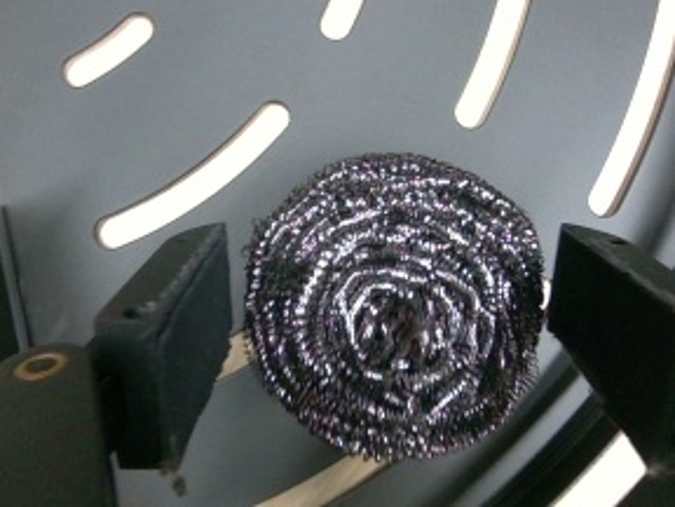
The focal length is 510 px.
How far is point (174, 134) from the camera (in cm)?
12.8
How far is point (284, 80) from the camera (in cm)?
12.8
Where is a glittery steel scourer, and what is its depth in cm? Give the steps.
Pixel: (397, 261)
Edge pixels: (394, 156), (394, 458)
Size in the image = 458 - 156 = 302 px
Actual size ≈ 5.5 cm
Distance from the camera = focal length * actual size / size in the image = 510 * 5.5 / 302 = 9.3 cm
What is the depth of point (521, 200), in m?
0.129
